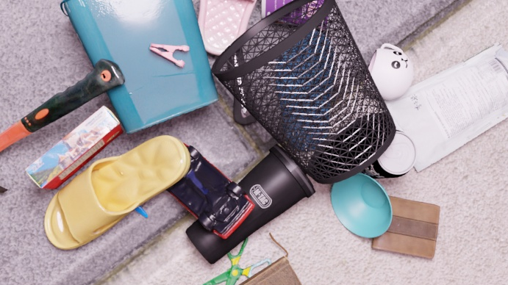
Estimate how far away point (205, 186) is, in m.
1.06
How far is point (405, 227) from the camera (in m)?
1.20
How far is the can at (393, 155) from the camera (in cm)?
115.8
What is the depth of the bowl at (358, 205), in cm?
117.8
